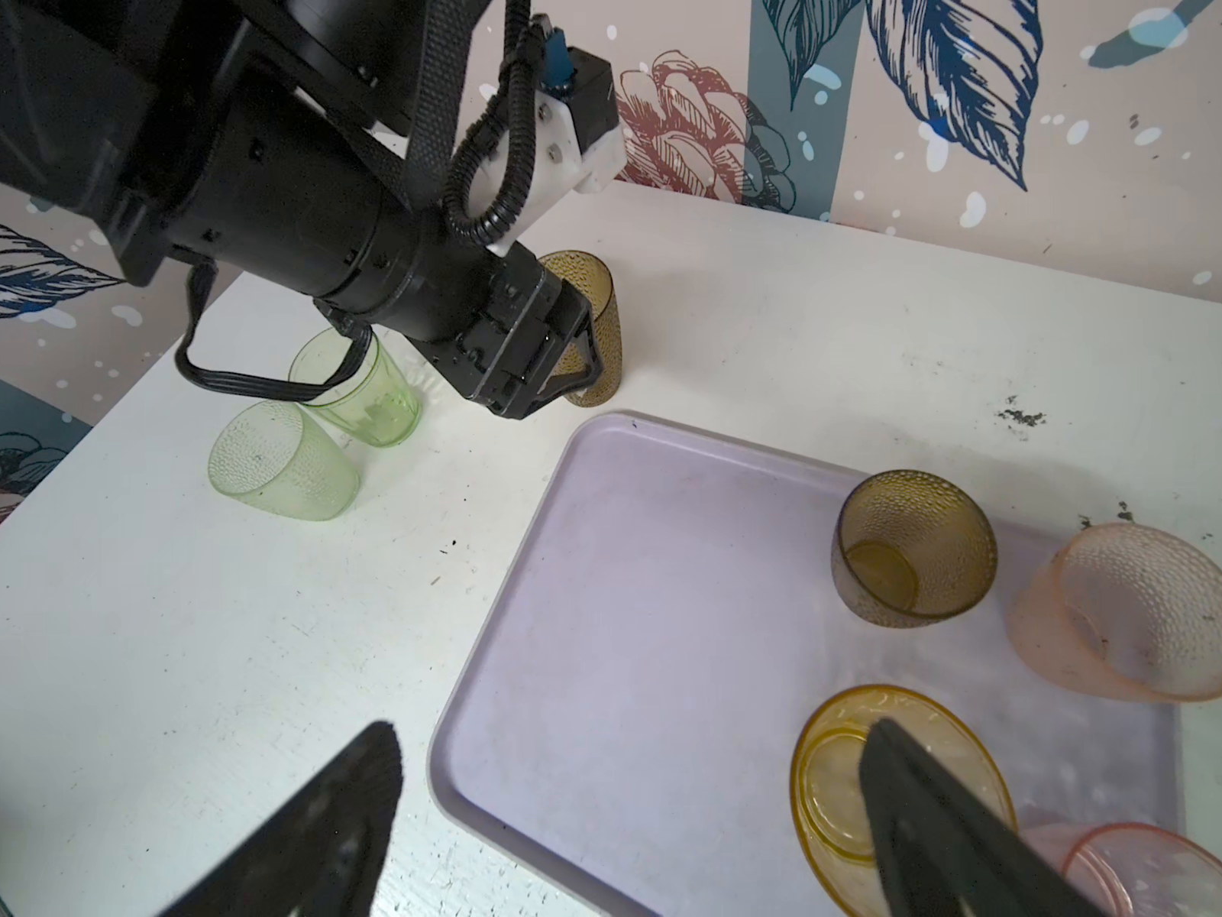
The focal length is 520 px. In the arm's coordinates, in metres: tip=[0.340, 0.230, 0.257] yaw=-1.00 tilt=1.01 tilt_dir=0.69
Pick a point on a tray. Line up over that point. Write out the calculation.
Tray: pixel (667, 641)
Where the gripper would land: (702, 764)
Error right in the image ≈ -0.018 m
Error up in the image ≈ 0.065 m
Image right, in the arm's axes = (cos(yaw), sin(yaw)) = (cos(-1.00), sin(-1.00)) = (0.540, -0.841)
Image up, in the arm's axes = (-sin(yaw), cos(yaw)) = (0.841, 0.540)
Move = error right × image right + error up × image up = -0.018 × (0.540, -0.841) + 0.065 × (0.841, 0.540) = (0.045, 0.050) m
New position = tip + move = (0.340, 0.230) + (0.045, 0.050) = (0.385, 0.280) m
Length of the move = √(0.045² + 0.050²) = 0.067 m
Lined up already (within 0.02 m)? 0.067 ≥ 0.02, so no
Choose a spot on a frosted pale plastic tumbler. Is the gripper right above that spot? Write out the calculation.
Frosted pale plastic tumbler: pixel (265, 444)
Where the gripper would land: (702, 764)
Error right in the image ≈ -0.319 m
Error up in the image ≈ 0.205 m
Image right, in the arm's axes = (cos(yaw), sin(yaw)) = (cos(-1.00), sin(-1.00)) = (0.540, -0.841)
Image up, in the arm's axes = (-sin(yaw), cos(yaw)) = (0.841, 0.540)
Move = error right × image right + error up × image up = -0.319 × (0.540, -0.841) + 0.205 × (0.841, 0.540) = (0.000, 0.379) m
New position = tip + move = (0.340, 0.230) + (0.000, 0.379) = (0.340, 0.609) m
Length of the move = √(0.000² + 0.379²) = 0.379 m
Lined up (within 0.02 m)? 0.379 ≥ 0.02, so no
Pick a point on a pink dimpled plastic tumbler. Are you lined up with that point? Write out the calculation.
Pink dimpled plastic tumbler: pixel (1131, 619)
Where the gripper would land: (702, 764)
Error right in the image ≈ 0.235 m
Error up in the image ≈ 0.061 m
Image right, in the arm's axes = (cos(yaw), sin(yaw)) = (cos(-1.00), sin(-1.00)) = (0.540, -0.841)
Image up, in the arm's axes = (-sin(yaw), cos(yaw)) = (0.841, 0.540)
Move = error right × image right + error up × image up = 0.235 × (0.540, -0.841) + 0.061 × (0.841, 0.540) = (0.178, -0.165) m
New position = tip + move = (0.340, 0.230) + (0.178, -0.165) = (0.518, 0.065) m
Length of the move = √(0.178² + (-0.165)²) = 0.243 m
Lined up (within 0.02 m)? 0.243 ≥ 0.02, so no
